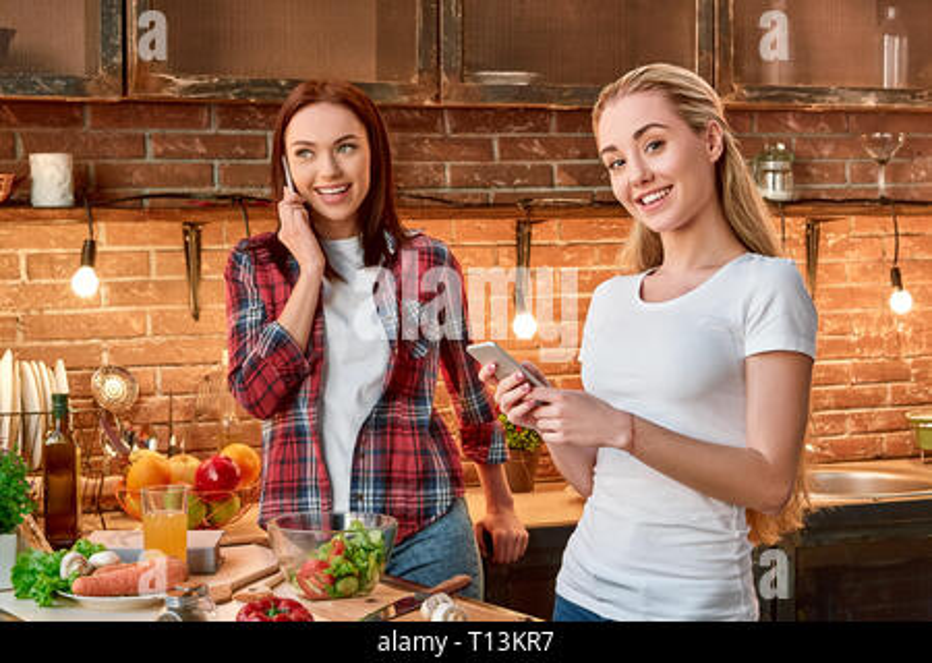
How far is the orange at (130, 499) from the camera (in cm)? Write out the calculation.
Edge pixels: (125, 478), (126, 515)
Actual span ≈ 7.4 cm
Span in the image = √((126 - 125)² + (515 - 478)²) = 37 px
Focal length ≈ 1220 px
Depth = focal length × actual span / span in the image = 1220 × 7.4 / 37 = 244.0 cm
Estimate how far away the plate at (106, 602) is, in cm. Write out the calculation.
Edge pixels: (59, 598), (164, 599)
Actual span ≈ 14.9 cm
Span in the image = √((164 - 59)² + (599 - 598)²) = 105 px
Depth = focal length × actual span / span in the image = 1220 × 14.9 / 105 = 173.1 cm
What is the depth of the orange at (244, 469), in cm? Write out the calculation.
Edge pixels: (230, 443), (252, 487)
Actual span ≈ 10.5 cm
Span in the image = √((252 - 230)² + (487 - 443)²) = 49 px
Depth = focal length × actual span / span in the image = 1220 × 10.5 / 49 = 261.4 cm
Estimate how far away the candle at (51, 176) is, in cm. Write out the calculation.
Edge pixels: (51, 152), (51, 208)
Actual span ≈ 12.6 cm
Span in the image = 208 - 152 = 56 px
Depth = focal length × actual span / span in the image = 1220 × 12.6 / 56 = 274.5 cm
